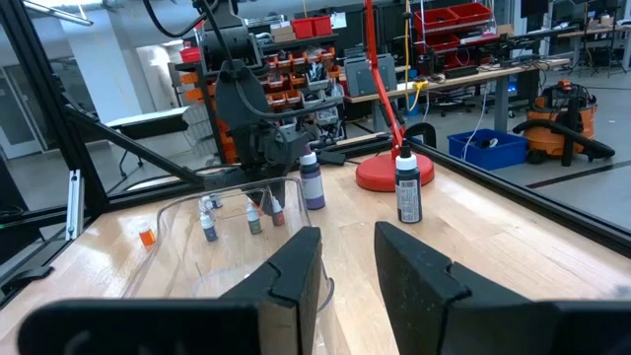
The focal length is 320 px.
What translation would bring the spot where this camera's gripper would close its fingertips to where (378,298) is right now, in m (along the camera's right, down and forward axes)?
(0.053, 0.108, 0.223)

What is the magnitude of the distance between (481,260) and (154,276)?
42.4cm

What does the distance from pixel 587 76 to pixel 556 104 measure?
122.20 inches

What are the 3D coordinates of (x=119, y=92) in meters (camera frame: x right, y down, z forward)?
(-2.793, -1.209, 4.433)

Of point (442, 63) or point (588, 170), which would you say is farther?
point (442, 63)

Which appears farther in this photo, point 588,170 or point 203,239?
point 588,170

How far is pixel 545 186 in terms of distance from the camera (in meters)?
2.189

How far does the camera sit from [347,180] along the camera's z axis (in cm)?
65.6

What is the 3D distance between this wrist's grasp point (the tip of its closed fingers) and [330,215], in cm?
41.9

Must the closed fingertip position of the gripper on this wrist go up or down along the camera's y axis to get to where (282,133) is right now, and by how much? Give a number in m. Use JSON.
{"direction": "up", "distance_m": 0.080}

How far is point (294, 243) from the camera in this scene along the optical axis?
8.4 centimetres

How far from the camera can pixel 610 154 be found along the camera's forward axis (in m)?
2.400

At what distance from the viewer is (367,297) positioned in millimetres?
330

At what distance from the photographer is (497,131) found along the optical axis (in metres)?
2.682

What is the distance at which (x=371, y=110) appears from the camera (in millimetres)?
2738

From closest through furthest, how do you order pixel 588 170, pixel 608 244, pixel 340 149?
1. pixel 608 244
2. pixel 340 149
3. pixel 588 170

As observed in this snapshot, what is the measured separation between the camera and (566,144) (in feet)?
7.856

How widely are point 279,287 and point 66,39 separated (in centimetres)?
551.8

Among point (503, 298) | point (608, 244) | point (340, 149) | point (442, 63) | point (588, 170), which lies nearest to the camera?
point (503, 298)

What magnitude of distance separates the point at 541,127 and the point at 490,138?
0.368 meters

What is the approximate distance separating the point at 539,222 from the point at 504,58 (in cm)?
353.0

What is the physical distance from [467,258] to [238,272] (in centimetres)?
28.3

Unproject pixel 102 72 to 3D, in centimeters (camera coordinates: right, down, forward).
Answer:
(-295.7, -144.5, 430.0)

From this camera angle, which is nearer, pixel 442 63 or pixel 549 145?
pixel 549 145

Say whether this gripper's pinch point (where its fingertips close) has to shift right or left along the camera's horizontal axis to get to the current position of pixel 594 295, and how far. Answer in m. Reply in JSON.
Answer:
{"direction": "right", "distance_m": 0.240}

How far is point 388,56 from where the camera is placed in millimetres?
2347

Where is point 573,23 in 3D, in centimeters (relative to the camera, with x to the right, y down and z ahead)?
(324.5, -196.4, 398.0)
